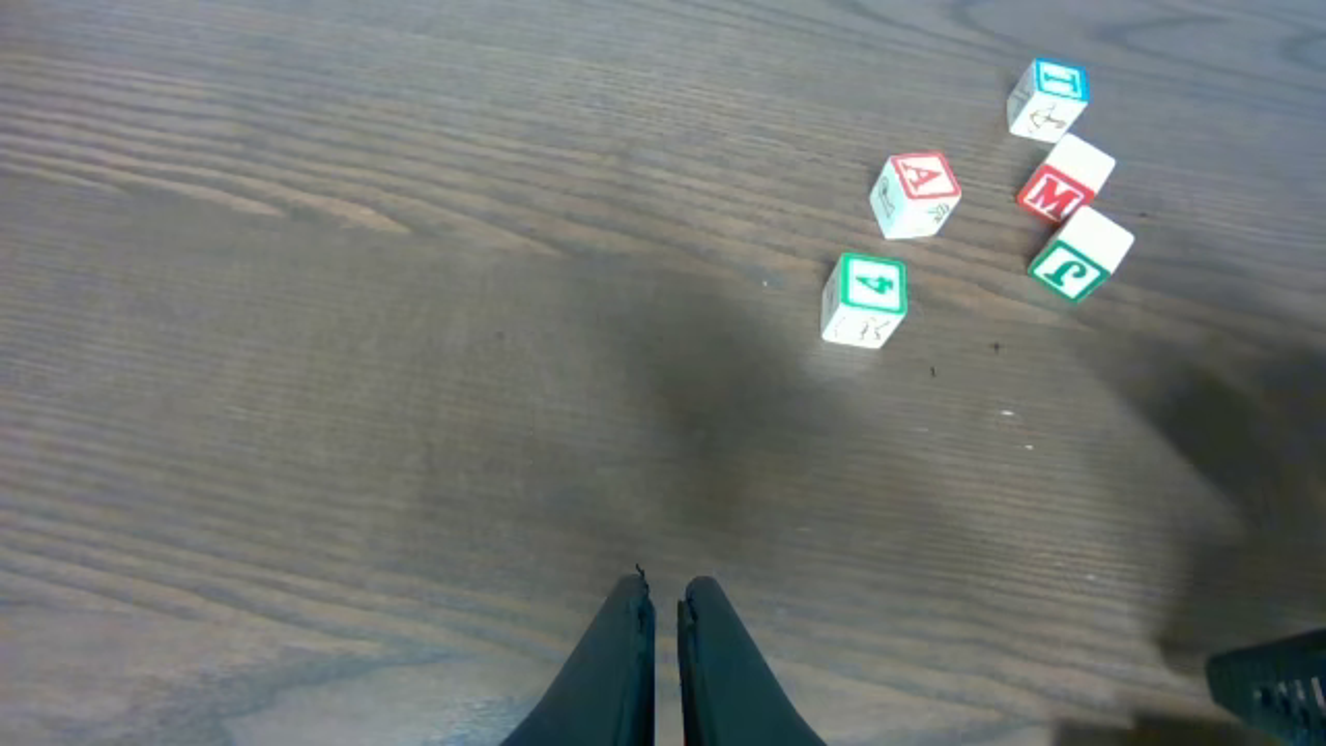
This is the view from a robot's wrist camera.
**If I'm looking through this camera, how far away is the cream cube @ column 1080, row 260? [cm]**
32.4

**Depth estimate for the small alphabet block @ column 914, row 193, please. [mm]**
326

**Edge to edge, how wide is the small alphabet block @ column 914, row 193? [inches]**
1.7

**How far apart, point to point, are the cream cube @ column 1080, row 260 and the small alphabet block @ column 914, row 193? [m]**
0.086

